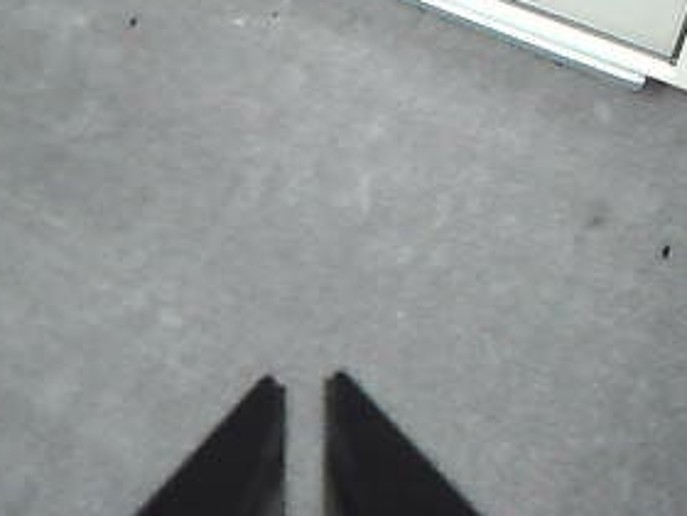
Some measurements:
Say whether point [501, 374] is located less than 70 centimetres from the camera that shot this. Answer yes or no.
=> yes
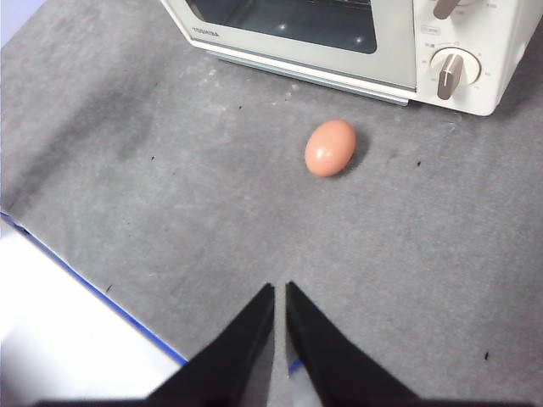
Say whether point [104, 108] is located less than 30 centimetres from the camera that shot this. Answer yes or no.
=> no
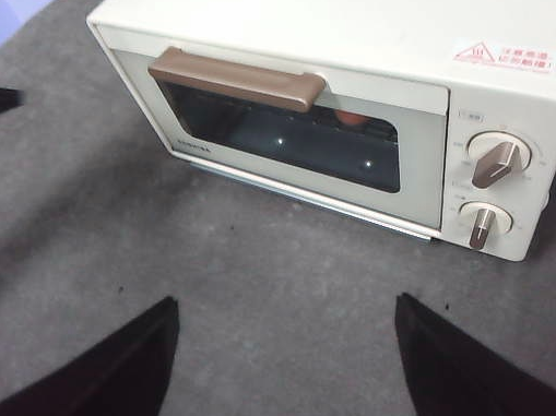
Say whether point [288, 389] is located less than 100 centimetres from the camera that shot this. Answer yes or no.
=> yes
